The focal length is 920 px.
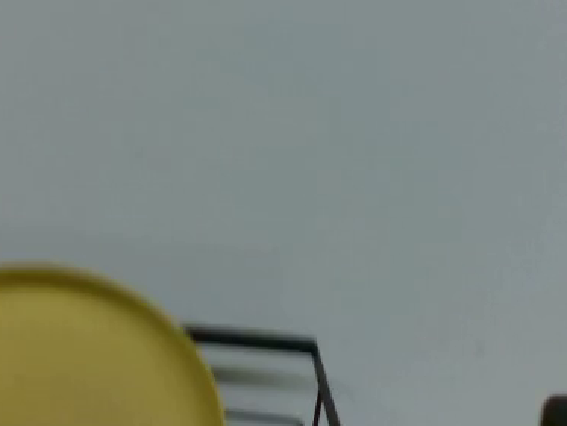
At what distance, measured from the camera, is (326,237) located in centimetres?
59.5

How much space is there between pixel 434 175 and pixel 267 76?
125 mm

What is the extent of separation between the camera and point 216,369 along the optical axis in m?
0.643

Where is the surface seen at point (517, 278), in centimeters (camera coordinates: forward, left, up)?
(61.8, -15.4, -4.3)

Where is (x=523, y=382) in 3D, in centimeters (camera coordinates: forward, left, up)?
(64.8, -16.6, -11.8)

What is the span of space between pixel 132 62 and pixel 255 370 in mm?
237

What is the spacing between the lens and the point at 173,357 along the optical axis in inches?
19.88

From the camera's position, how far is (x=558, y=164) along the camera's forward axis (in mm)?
591

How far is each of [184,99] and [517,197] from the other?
222mm

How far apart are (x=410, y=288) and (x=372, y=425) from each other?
108 millimetres

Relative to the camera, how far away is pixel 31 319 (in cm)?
49.5

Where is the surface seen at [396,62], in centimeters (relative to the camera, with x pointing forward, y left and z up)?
(55.6, -6.8, 9.0)

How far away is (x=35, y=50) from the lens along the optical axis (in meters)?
0.533

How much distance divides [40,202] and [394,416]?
0.286 m

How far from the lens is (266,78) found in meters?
0.552

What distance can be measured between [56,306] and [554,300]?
33.0 centimetres

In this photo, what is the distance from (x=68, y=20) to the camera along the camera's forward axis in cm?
52.8

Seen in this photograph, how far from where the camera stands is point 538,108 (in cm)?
57.6
